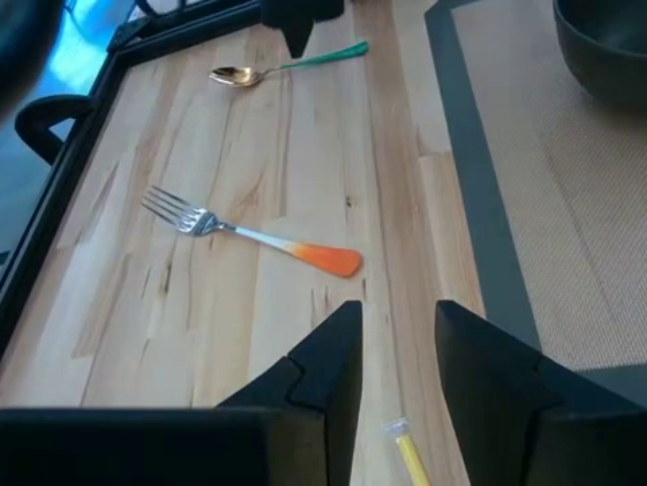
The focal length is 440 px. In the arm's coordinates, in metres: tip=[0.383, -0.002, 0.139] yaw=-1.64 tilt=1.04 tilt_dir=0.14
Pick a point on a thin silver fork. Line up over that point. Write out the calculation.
Thin silver fork: pixel (189, 218)
Going straight down, the gripper lands at: (482, 453)
Offset right in the image ≈ -0.220 m
Offset up in the image ≈ 0.206 m
Image right, in the arm's axes = (cos(yaw), sin(yaw)) = (cos(-1.64), sin(-1.64)) = (-0.069, -0.998)
Image up, in the arm's axes = (-sin(yaw), cos(yaw)) = (0.998, -0.069)
Move = offset right × image right + offset up × image up = -0.220 × (-0.069, -0.998) + 0.206 × (0.998, -0.069) = (0.221, 0.205) m
Goal = tip + move = (0.383, -0.002) + (0.221, 0.205) = (0.604, 0.203) m
Distance to move = √(0.221² + 0.205²) = 0.301 m
Lined up already (within 0.02 m)? 0.301 ≥ 0.02, so no
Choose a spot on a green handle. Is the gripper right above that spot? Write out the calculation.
Green handle: pixel (353, 51)
Going straight down, the gripper lands at: (482, 453)
Offset right in the image ≈ -0.063 m
Offset up in the image ≈ 0.389 m
Image right, in the arm's axes = (cos(yaw), sin(yaw)) = (cos(-1.64), sin(-1.64)) = (-0.069, -0.998)
Image up, in the arm's axes = (-sin(yaw), cos(yaw)) = (0.998, -0.069)
Move = offset right × image right + offset up × image up = -0.063 × (-0.069, -0.998) + 0.389 × (0.998, -0.069) = (0.393, 0.036) m
Goal = tip + move = (0.383, -0.002) + (0.393, 0.036) = (0.776, 0.034) m
Distance to move = √(0.393² + 0.036²) = 0.395 m
Lined up (within 0.02 m)? 0.395 ≥ 0.02, so no
